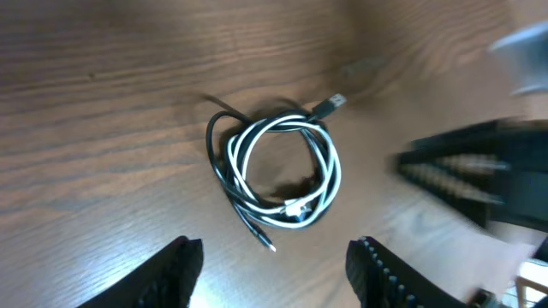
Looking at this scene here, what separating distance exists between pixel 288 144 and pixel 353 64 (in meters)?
0.142

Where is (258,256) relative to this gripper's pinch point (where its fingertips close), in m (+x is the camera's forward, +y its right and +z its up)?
(0.177, -0.016, -0.066)

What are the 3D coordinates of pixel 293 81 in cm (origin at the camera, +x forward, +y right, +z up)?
(30.0, 1.9, 7.9)

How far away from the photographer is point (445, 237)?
1.450 feet

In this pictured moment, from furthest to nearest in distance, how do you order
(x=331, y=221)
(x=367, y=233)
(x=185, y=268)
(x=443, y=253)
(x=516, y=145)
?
(x=443, y=253)
(x=367, y=233)
(x=331, y=221)
(x=516, y=145)
(x=185, y=268)

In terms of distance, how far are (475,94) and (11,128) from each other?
63.9 cm

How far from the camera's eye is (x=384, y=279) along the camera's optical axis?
7.2 centimetres

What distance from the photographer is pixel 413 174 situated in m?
0.204

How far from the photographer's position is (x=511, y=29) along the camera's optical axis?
1.954 feet

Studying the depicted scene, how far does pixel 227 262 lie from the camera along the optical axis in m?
0.256

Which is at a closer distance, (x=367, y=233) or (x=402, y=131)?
(x=367, y=233)

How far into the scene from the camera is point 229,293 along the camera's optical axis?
25.6cm

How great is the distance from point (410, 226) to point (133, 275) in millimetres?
407

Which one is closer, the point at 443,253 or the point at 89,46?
the point at 89,46

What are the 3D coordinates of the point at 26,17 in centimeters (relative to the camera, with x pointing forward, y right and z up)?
(18.9, -17.1, 9.4)

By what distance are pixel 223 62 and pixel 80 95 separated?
11.8 cm

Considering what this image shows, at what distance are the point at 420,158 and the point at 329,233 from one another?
15.5cm

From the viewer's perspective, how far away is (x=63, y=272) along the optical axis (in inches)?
7.64

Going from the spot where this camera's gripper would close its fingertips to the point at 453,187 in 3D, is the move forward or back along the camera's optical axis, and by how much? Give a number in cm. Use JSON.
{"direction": "forward", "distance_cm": 9.3}

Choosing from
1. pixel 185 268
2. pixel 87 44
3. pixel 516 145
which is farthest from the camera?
pixel 87 44

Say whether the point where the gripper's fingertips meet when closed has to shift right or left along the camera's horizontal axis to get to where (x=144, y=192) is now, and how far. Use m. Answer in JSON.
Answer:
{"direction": "left", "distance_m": 0.105}

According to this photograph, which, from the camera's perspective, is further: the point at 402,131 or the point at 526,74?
the point at 402,131

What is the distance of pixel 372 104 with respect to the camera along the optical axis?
1.188 ft

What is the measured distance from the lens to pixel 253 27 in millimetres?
277

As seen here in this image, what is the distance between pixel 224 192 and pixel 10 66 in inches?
6.93

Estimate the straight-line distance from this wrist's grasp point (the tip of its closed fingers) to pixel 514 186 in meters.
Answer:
0.150

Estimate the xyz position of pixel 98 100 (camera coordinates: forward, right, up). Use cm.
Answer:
(20.8, -13.4, 4.1)
